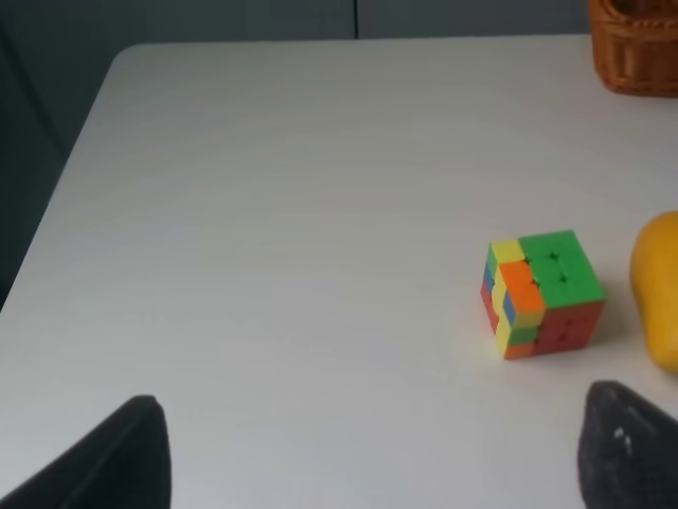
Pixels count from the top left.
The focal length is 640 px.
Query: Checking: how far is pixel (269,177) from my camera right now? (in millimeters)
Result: Its depth is about 519mm.
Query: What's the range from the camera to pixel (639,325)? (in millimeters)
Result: It's roughly 438mm from the lens.
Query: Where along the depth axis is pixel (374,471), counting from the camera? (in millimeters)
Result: It's 376mm away.
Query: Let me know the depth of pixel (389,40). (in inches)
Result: 24.7in from the camera.
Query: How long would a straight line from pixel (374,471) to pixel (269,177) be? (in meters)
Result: Straight line: 0.250m.
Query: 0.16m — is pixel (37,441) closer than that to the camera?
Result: No
